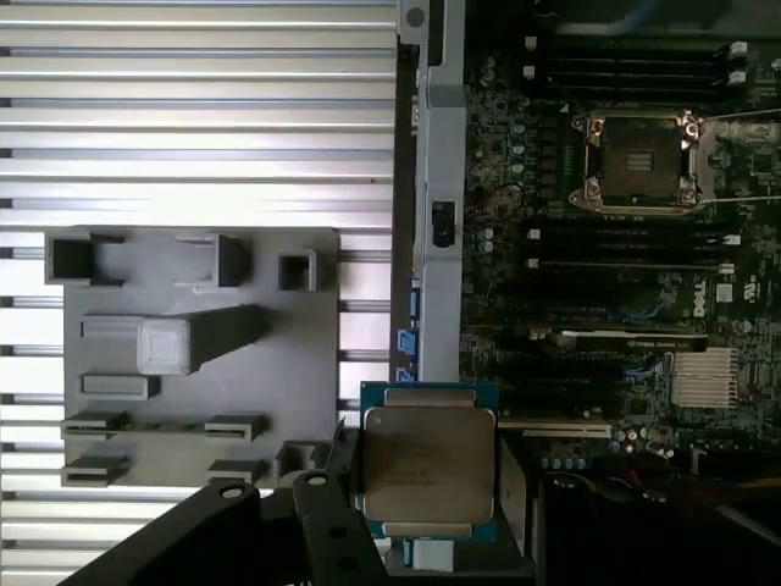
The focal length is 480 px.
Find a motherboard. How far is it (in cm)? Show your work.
Position in the image: (622, 310)
Edges: (620, 39), (620, 453)
Span in pixels = 453 − 39 = 414 px
Actual span ≈ 30.6 cm
Depth = focal length × actual span / span in pixels = 480 × 30.6 / 414 = 35.5 cm
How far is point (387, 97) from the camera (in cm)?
37.6
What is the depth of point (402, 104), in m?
0.358
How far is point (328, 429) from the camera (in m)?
0.382
